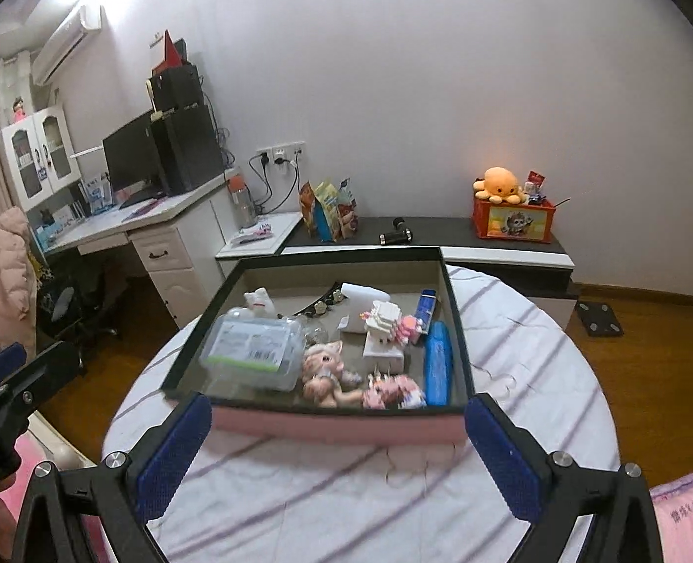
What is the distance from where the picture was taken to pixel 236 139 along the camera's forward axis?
1.316 m

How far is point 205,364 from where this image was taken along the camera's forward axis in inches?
9.87

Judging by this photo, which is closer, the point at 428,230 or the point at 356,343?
the point at 356,343

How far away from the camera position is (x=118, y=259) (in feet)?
6.602

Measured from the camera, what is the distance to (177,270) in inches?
44.66

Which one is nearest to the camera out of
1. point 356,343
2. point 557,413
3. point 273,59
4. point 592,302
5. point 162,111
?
point 557,413

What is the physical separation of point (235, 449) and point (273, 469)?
0.147 feet

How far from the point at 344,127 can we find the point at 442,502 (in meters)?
1.330

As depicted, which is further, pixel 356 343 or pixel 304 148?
pixel 304 148

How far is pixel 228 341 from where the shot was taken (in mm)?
262

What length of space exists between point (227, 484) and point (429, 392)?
0.663 feet

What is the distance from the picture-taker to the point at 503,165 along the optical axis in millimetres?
1142

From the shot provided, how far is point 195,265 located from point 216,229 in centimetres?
21.2

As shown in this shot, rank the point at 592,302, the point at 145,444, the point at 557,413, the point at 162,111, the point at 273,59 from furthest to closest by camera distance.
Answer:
the point at 592,302 → the point at 273,59 → the point at 162,111 → the point at 557,413 → the point at 145,444

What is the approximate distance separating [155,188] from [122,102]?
70.5cm

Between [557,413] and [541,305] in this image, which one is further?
[541,305]

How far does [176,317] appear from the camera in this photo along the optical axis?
1.323m

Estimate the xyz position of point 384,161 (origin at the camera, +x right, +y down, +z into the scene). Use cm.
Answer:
(17.1, -53.1, 126.5)

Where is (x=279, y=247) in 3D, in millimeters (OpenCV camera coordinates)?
(-277, -142, 1229)

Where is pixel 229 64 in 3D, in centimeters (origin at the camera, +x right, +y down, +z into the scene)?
(-53.1, -103.9, 108.4)

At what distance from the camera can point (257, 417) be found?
22.8cm

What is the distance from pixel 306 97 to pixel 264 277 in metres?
1.083

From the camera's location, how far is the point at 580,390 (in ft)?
0.754
